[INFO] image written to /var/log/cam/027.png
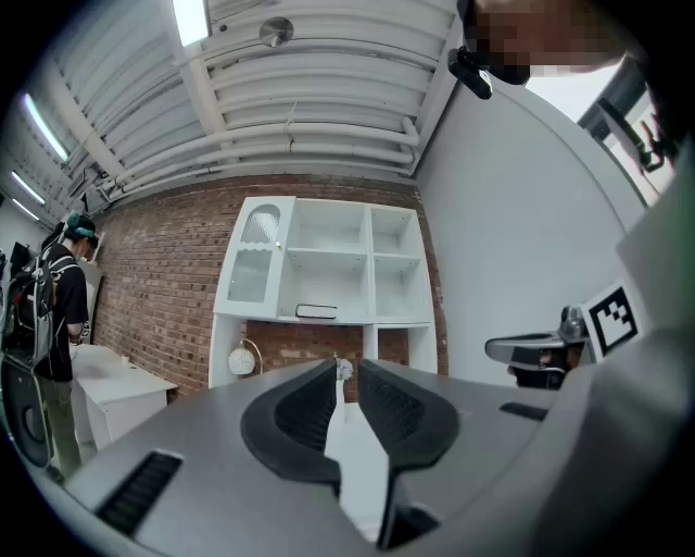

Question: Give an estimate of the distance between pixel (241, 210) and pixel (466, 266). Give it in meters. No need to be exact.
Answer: 1.35 m.

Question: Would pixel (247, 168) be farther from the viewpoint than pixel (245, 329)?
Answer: Yes.

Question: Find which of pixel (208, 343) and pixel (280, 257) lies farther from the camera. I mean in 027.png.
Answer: Pixel (208, 343).

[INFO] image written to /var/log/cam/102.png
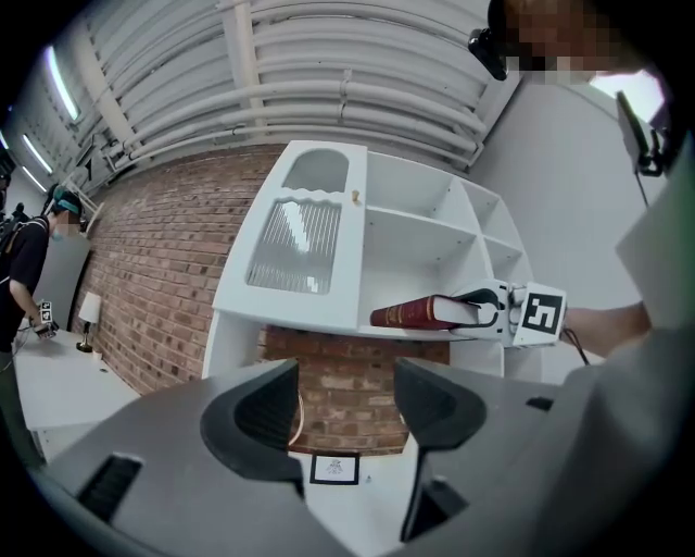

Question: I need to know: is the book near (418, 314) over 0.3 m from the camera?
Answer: No.

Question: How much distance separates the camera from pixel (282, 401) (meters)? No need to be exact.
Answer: 0.07 m.

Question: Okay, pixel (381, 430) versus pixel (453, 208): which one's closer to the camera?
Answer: Pixel (381, 430).

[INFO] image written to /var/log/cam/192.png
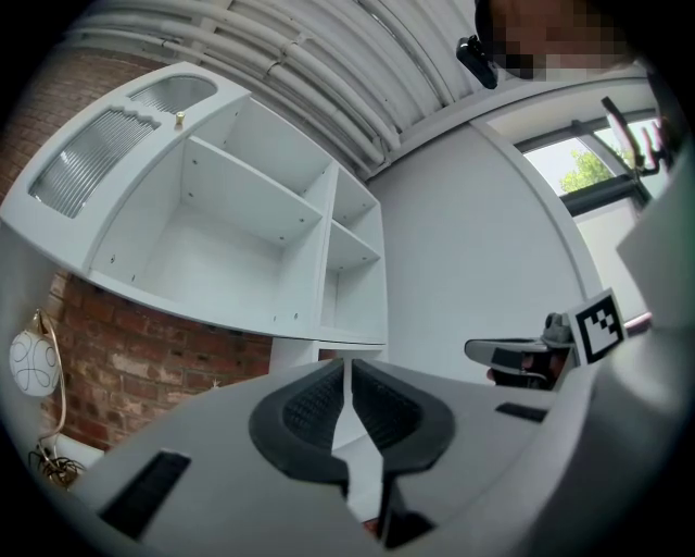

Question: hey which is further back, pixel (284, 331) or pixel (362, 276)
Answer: Pixel (362, 276).

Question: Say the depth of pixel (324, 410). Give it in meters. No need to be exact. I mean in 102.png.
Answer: 0.49 m.

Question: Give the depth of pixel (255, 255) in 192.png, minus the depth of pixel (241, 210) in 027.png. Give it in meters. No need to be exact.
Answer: -0.26 m.

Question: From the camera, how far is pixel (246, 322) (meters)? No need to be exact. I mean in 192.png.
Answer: 0.24 m.

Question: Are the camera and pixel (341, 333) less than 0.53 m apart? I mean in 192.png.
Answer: Yes.

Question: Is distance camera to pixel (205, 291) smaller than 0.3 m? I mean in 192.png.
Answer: No.

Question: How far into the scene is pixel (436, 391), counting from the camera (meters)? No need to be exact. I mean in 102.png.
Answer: 0.06 m.

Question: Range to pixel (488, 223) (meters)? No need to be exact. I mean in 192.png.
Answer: 0.68 m.

